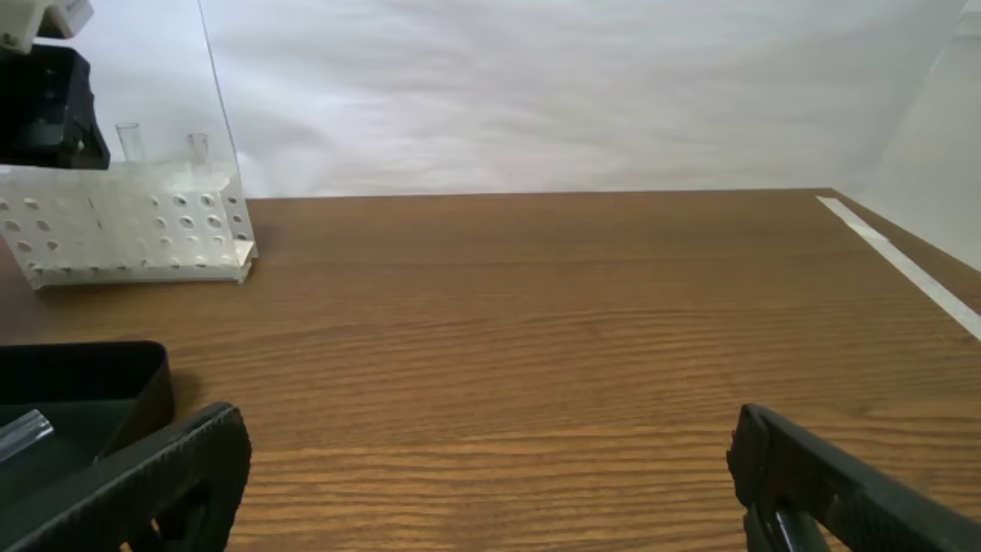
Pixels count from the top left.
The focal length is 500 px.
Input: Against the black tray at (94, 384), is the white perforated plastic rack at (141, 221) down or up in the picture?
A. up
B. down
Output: A
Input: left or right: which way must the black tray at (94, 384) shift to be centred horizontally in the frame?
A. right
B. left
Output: A
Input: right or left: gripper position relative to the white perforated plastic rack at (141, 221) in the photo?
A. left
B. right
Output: B
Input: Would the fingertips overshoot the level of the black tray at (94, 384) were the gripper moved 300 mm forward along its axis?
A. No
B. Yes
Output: B
